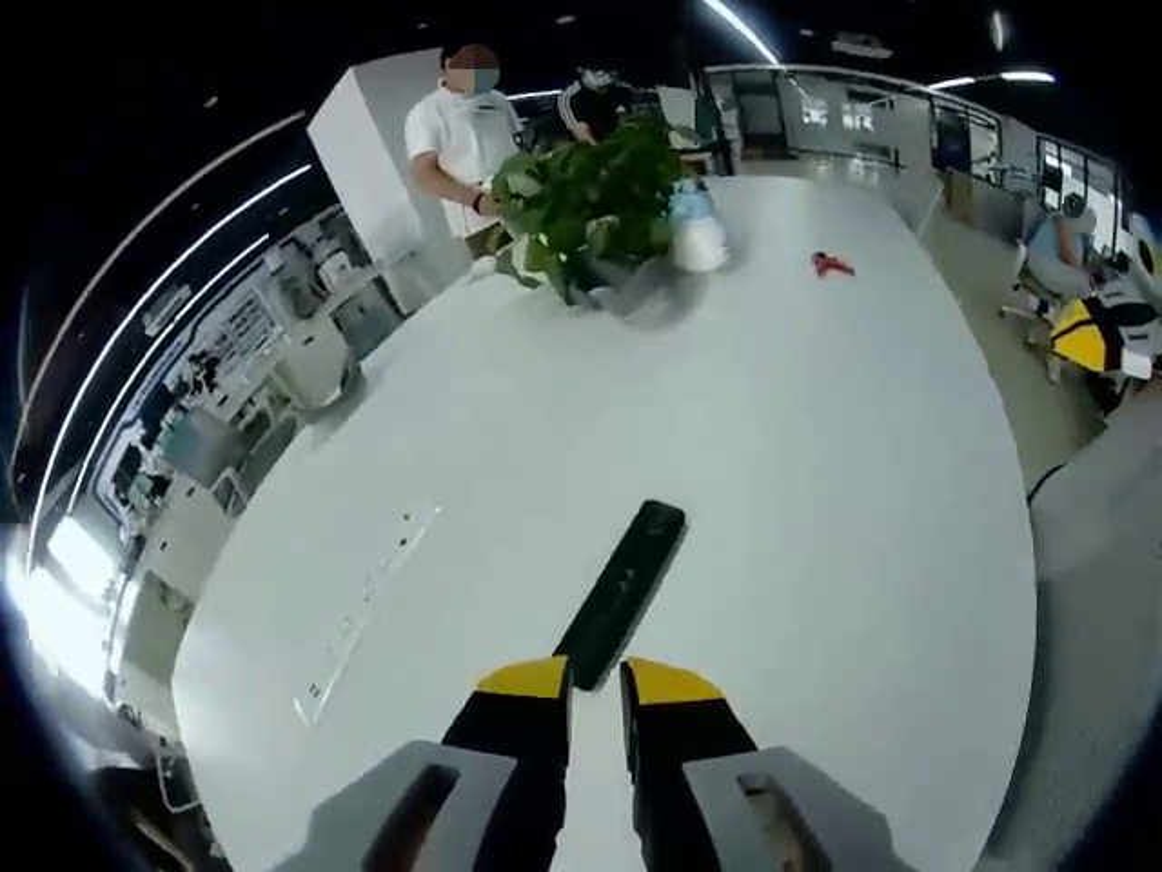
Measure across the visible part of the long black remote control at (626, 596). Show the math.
Physical size ≈ 4.0 cm
Endpoints: (598, 580), (645, 608)
Size in pixels = sqrt((645 - 598)^2 + (608 - 580)^2) = 55 px
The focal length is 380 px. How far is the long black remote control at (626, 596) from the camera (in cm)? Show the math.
Distance from the camera = focal length * physical size / size in pixels = 380 * 4.0 / 55 = 27.6 cm
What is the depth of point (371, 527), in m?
0.397
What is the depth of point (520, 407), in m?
0.448
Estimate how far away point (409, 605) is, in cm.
31.5
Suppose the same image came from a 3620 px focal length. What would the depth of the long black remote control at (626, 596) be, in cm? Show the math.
Distance from the camera = focal length * physical size / size in pixels = 3620 * 4.0 / 55 = 263.3 cm
